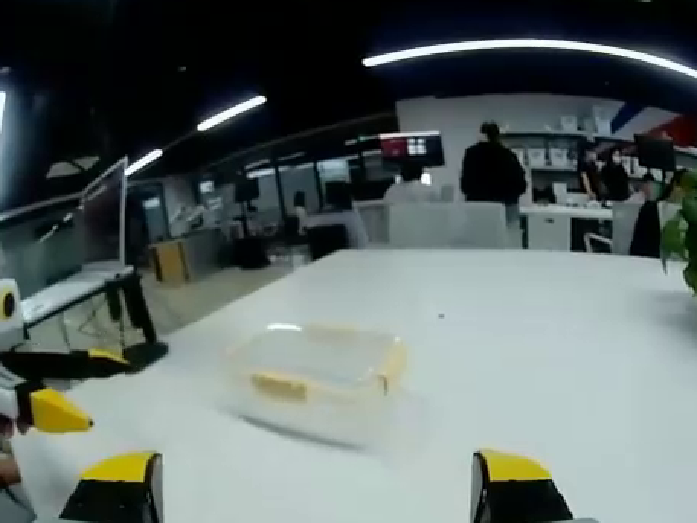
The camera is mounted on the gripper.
i need the depth for the spot at 537,319
No need to be exact. About 47 cm.
Depth to the spot at 298,398, please. No need to be exact. Its depth is about 26 cm.
Can you tell how far the spot at 507,415 is from the camera? No need to be exact. I'd estimate 27 cm.
What depth would a depth sensor at the camera report for the spot at 279,423? No need to be exact. The camera is 30 cm from the spot at 279,423.
Work out how far the spot at 151,352 is from the spot at 507,415. No need to be exact. I'd say 54 cm.
Say whether the spot at 583,220 is located less than 530 cm from the camera that shot this. yes
Is the spot at 151,352 nearer to the point the photo was taken from than the spot at 568,415? no
